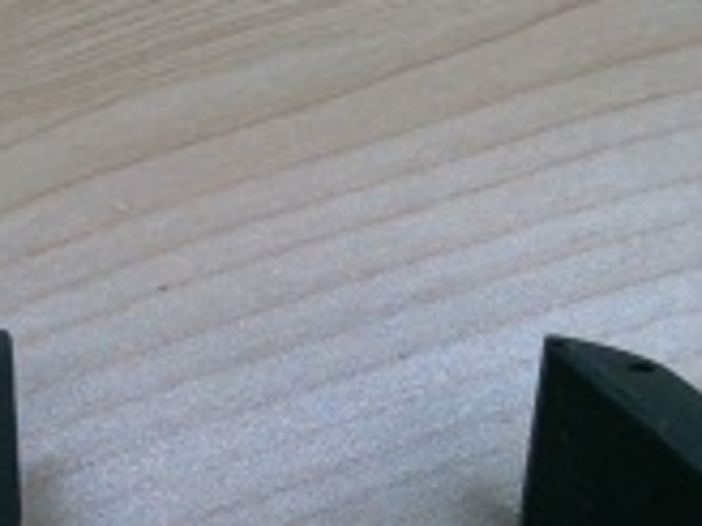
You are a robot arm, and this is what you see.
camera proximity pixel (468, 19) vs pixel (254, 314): pixel (254, 314)
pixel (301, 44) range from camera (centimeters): 15.3
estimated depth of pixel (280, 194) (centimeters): 13.5
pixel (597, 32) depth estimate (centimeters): 16.2
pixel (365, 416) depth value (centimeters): 11.7
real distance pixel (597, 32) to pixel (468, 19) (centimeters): 2.0
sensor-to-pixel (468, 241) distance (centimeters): 13.4
